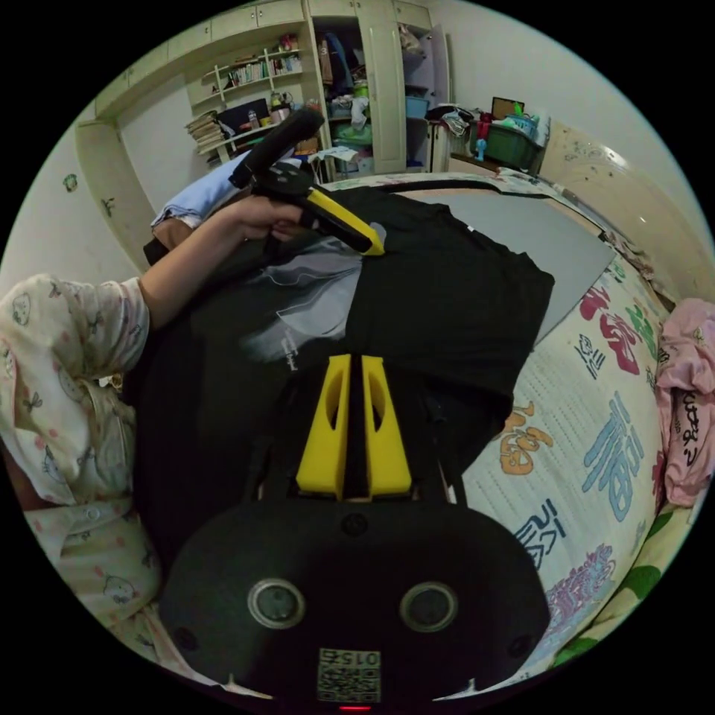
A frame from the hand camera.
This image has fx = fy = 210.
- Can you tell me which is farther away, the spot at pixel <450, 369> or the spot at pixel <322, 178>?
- the spot at pixel <322, 178>
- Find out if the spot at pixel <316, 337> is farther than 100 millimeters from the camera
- yes
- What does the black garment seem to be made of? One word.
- Fabric
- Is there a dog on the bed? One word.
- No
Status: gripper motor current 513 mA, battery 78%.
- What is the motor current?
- 513 mA
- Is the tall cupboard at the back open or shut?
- The cupboard is partly open, with its contents showing.
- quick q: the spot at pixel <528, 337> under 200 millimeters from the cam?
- no
